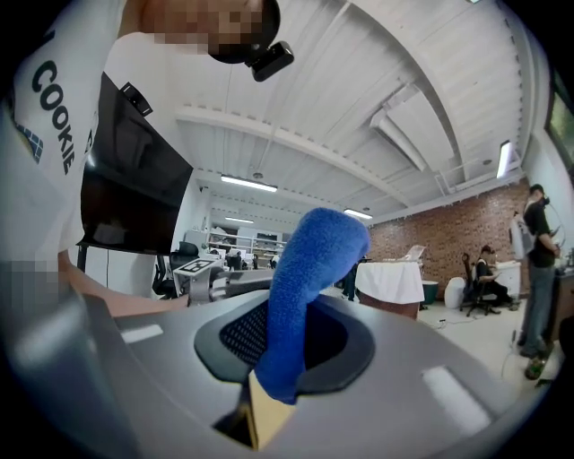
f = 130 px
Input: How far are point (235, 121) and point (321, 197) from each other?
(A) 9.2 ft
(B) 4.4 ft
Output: A
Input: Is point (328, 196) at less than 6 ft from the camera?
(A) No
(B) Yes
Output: A
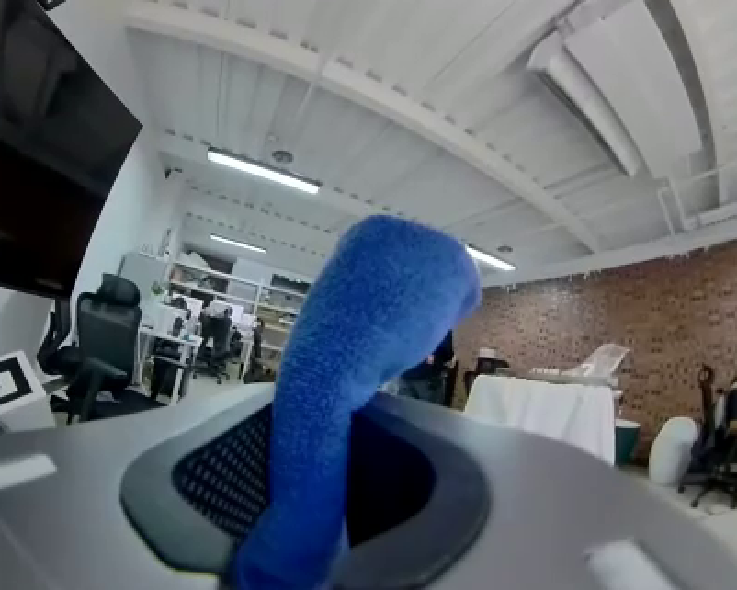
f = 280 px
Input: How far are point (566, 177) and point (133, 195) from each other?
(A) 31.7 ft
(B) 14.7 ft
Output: B
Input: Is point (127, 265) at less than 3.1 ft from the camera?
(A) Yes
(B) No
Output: B
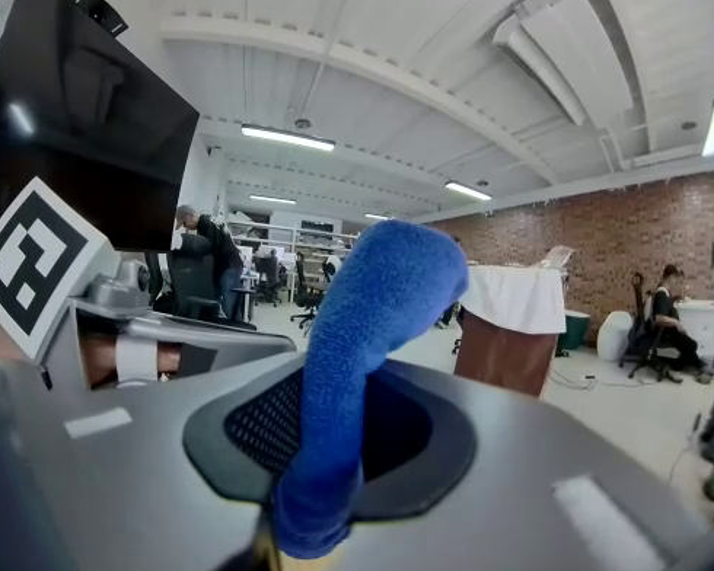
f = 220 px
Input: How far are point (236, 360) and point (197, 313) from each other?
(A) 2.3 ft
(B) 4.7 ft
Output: B
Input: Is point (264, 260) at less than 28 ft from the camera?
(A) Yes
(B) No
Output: A
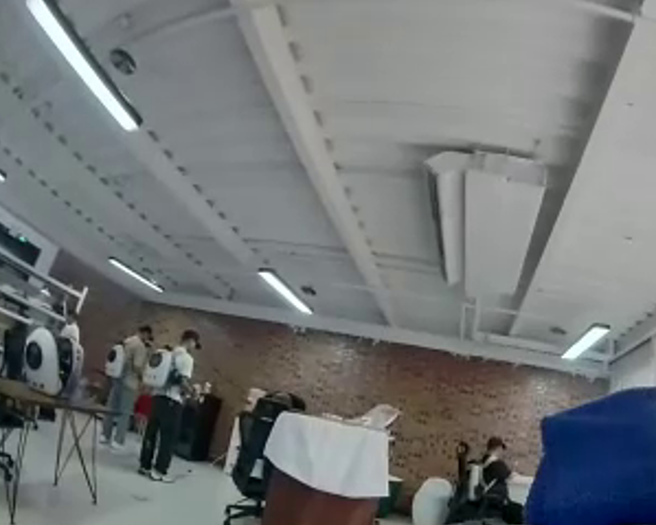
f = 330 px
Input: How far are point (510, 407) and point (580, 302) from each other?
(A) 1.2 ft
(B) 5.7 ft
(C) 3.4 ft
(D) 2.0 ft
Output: B
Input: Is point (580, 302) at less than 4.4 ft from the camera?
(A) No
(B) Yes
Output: A
